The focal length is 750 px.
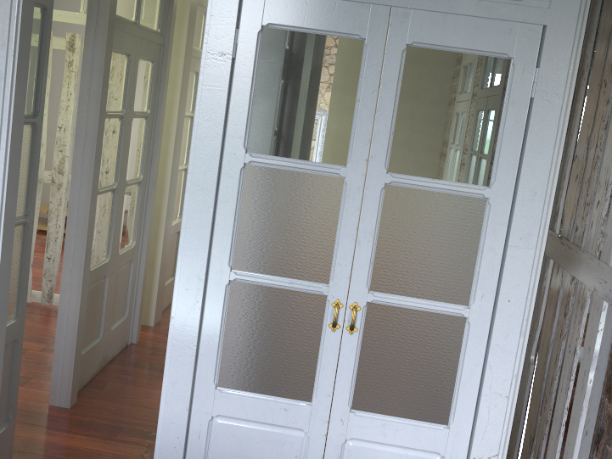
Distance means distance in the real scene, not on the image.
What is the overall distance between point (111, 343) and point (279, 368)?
2409 mm

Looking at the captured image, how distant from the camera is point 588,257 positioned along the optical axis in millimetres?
2917

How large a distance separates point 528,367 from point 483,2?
1851mm

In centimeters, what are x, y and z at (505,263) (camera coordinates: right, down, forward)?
(69, 12, 263)

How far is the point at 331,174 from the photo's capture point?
266 centimetres

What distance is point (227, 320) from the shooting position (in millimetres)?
2772

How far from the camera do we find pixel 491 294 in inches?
105

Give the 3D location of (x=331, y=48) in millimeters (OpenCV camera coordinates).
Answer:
(88, -628, 2598)

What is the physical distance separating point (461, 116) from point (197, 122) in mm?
926

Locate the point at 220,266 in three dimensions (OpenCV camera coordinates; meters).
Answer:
(-0.31, 0.14, 2.73)

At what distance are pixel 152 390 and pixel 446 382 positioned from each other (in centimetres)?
235

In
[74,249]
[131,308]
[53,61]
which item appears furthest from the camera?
[53,61]

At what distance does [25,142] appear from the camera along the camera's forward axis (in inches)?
123

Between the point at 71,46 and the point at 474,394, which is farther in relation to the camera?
the point at 71,46

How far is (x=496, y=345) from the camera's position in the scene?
2.68 metres

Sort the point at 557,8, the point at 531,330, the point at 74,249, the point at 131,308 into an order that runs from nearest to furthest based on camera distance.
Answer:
the point at 557,8 < the point at 531,330 < the point at 74,249 < the point at 131,308

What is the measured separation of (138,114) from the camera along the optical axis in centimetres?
470

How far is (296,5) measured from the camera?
8.43 feet

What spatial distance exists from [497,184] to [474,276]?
0.33m

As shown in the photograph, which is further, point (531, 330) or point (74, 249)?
point (74, 249)

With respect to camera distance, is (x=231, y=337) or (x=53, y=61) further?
(x=53, y=61)

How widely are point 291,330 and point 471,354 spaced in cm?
65

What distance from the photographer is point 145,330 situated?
5639mm
